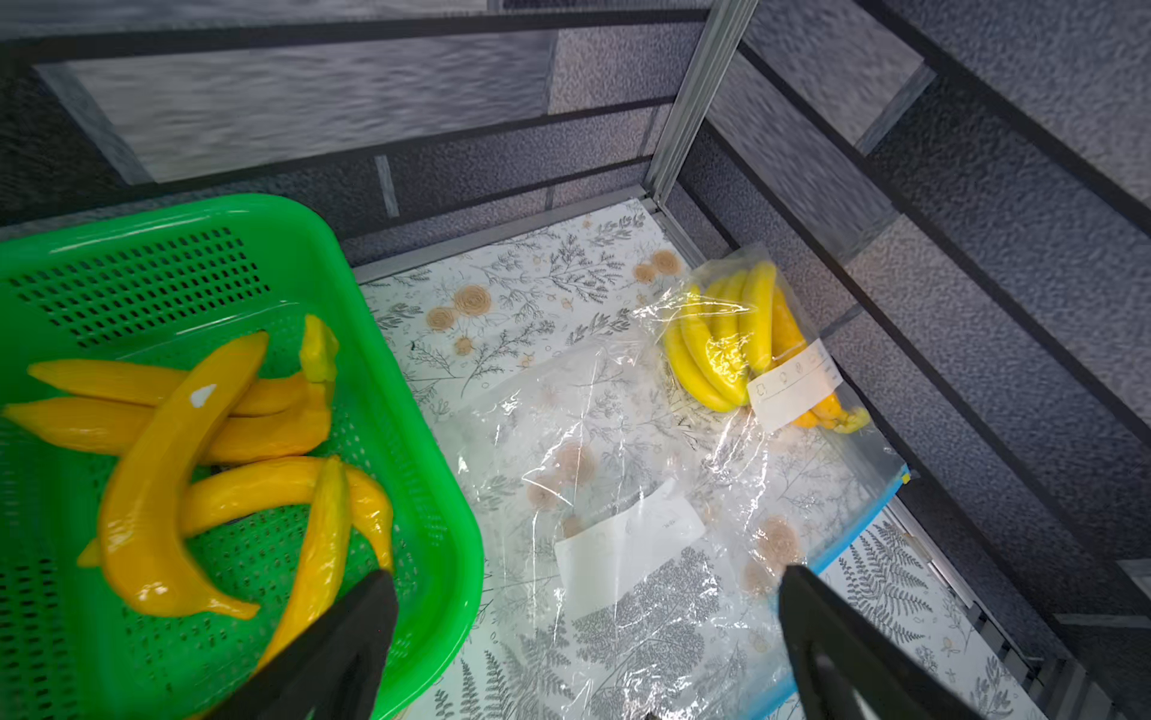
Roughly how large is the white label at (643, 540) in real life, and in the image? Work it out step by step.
Physical span ~ 14.3 cm
Edges: (562, 584), (695, 513)
Span in pixels = sqrt((695 - 562)**2 + (584 - 513)**2) = 151 px
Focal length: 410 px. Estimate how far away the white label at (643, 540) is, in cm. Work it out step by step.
Distance from the camera = focal length * physical span / span in pixels = 410 * 14.3 / 151 = 38.8 cm
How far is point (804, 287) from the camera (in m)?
0.525
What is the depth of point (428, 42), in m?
0.335
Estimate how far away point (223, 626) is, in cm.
28.2
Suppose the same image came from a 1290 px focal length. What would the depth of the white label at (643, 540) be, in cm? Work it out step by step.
Distance from the camera = focal length * physical span / span in pixels = 1290 * 14.3 / 151 = 122.2 cm
